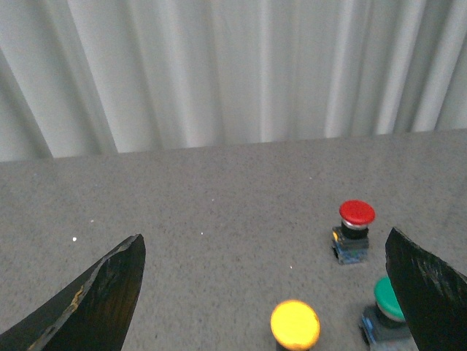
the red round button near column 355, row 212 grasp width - 3.6cm.
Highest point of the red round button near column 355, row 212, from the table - 7.7cm.
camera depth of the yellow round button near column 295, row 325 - 22.6cm.
